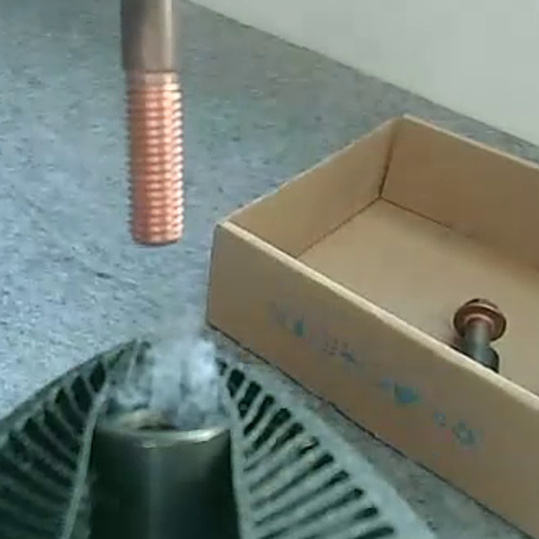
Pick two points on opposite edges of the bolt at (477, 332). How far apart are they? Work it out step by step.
Physical size ~ 1.8 cm
Edge pixels: (454, 329), (499, 336)
Size in pixels = sqrt((499 - 454)**2 + (336 - 329)**2) = 46 px
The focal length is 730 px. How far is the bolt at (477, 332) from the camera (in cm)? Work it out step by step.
Distance = focal length * physical size / size in pixels = 730 * 1.8 / 46 = 28.6 cm
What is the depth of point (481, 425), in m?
0.233
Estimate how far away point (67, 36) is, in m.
0.566
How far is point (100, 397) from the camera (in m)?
0.108
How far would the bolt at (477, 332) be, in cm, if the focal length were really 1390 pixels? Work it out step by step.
Distance = focal length * physical size / size in pixels = 1390 * 1.8 / 46 = 54.4 cm
